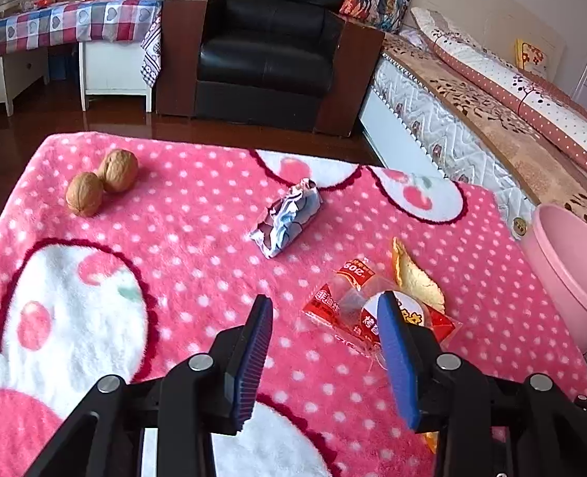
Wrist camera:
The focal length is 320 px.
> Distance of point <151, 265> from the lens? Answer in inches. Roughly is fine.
8 in
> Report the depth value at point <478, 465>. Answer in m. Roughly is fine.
0.04 m
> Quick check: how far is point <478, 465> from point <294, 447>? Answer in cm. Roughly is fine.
13 cm
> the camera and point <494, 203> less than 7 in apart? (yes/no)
no
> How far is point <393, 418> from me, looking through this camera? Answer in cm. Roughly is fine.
16 cm
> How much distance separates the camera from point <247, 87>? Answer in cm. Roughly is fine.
119 cm
